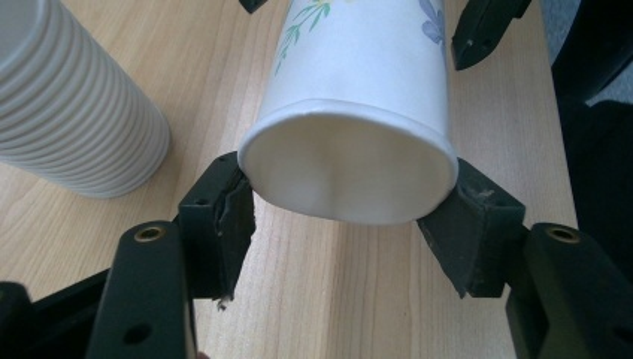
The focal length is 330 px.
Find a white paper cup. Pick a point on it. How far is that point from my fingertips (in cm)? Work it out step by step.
Where the fingertips would meet: pixel (345, 185), depth: about 11.2 cm
White paper cup: pixel (348, 159), depth: about 8.0 cm
Forward = object depth - fingertip depth = 8.0 - 11.2 = -3.2 cm
Right of the fingertips: about -0.2 cm
Down from the fingertips: about -0.7 cm
Straight-line distance = sqrt(forward^2 + right^2 + down^2) = sqrt((-3.2)^2 + (-0.2)^2 + (-0.7)^2) = 3.3 cm
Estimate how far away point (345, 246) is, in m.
0.180
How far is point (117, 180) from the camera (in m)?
0.184
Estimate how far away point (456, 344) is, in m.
0.159
